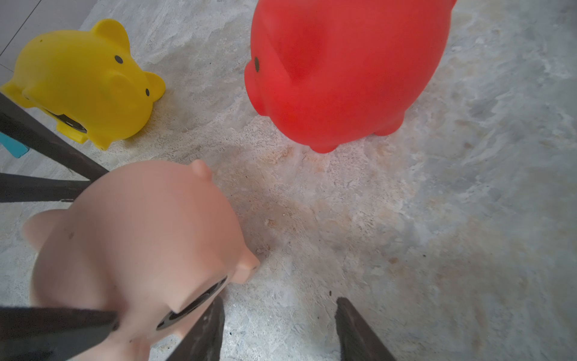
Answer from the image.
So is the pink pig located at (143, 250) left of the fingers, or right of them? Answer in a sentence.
To reach the pink pig located at (143, 250), the hand has to go left.

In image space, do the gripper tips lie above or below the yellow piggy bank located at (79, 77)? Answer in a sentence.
In the photo, the gripper tips are below the yellow piggy bank located at (79, 77).

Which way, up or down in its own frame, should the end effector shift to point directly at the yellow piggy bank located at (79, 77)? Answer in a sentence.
To aim directly at the yellow piggy bank located at (79, 77), the end effector must shift, in its own frame, up.

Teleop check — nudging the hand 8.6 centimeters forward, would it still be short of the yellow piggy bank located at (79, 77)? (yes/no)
Yes

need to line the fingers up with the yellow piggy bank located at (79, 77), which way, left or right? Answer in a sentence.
Relative to the gripper, the yellow piggy bank located at (79, 77) is on the left.

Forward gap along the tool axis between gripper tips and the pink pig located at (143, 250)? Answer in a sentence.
For the fingertips to be even with the pink pig located at (143, 250), the arm must advance 0.5 inches.

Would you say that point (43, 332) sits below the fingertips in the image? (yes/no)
Yes.

